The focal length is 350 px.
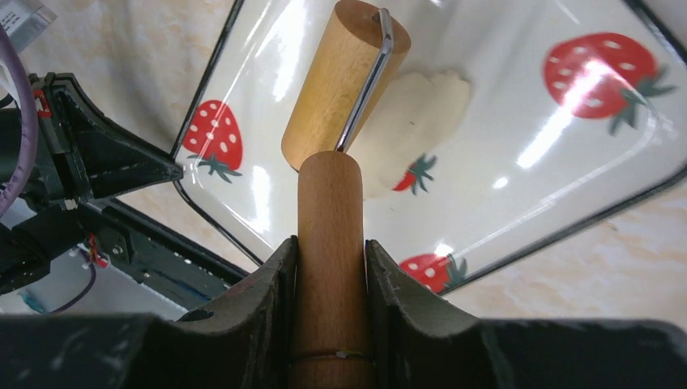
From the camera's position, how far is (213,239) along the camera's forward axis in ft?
1.36

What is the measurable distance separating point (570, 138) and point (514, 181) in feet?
0.14

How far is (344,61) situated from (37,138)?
249 millimetres

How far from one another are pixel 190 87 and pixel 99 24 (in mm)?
100

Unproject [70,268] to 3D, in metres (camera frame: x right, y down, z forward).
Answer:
(-0.483, 0.127, 0.612)

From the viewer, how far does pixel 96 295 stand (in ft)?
2.11

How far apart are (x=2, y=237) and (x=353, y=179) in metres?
0.50

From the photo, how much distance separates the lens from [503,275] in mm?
284

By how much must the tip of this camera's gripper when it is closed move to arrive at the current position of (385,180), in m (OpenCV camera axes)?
(0.036, -0.033, 0.125)

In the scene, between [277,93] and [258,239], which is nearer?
[277,93]

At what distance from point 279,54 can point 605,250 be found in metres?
0.27

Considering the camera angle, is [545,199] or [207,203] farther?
[207,203]

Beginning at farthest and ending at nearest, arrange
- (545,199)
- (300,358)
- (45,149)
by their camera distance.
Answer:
(45,149)
(545,199)
(300,358)

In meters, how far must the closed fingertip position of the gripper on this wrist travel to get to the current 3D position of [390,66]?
0.09

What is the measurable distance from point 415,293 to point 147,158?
12.35 inches

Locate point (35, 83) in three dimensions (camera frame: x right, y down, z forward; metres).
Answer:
(-0.233, -0.086, 0.261)

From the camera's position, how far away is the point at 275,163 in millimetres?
310

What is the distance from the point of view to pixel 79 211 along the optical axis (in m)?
0.49

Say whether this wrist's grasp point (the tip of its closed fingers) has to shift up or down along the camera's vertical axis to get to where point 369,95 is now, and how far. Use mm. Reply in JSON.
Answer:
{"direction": "up", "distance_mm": 70}

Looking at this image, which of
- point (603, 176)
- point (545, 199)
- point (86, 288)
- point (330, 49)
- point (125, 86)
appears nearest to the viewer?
point (330, 49)

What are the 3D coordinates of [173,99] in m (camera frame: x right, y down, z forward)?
(-0.156, -0.089, 0.319)

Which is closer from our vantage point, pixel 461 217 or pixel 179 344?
pixel 179 344

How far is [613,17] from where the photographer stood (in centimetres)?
17.5

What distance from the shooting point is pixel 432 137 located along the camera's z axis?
24.2 centimetres

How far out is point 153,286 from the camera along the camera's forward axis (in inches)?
20.59

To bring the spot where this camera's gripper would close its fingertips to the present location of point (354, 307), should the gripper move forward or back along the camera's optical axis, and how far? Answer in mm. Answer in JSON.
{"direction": "back", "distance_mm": 35}

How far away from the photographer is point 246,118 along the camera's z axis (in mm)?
295
